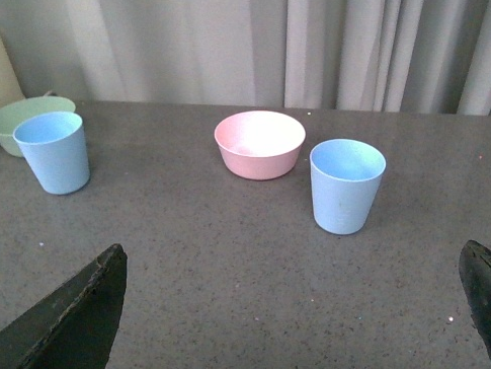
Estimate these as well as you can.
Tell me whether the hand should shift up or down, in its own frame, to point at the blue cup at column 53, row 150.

To aim directly at the blue cup at column 53, row 150, the end effector must shift, in its own frame, down.

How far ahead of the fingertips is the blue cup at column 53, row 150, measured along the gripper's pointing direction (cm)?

The blue cup at column 53, row 150 lies ahead of the gripper tips, along the gripper axis, by 33.0cm.

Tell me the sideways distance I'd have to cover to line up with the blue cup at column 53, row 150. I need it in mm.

The left-right offset of the blue cup at column 53, row 150 with respect to the end effector is 245mm to the left.

